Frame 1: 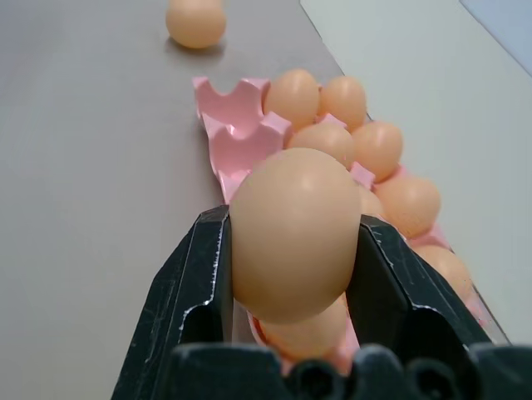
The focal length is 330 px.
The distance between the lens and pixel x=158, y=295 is 6 cm.
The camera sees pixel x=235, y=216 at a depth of 9 cm.
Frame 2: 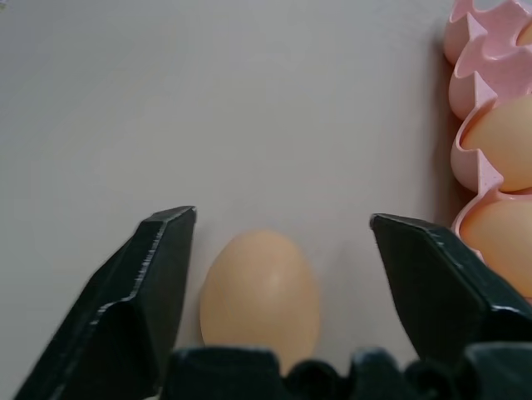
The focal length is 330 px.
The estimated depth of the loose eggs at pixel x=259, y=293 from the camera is 9 cm.
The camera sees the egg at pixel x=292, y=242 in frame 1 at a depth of 8 cm.
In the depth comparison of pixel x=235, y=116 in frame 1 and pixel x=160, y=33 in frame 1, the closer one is pixel x=235, y=116 in frame 1.
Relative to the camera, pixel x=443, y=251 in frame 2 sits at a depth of 7 cm.
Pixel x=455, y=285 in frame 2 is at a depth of 6 cm.
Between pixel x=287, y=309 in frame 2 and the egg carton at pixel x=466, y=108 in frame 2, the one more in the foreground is pixel x=287, y=309 in frame 2.
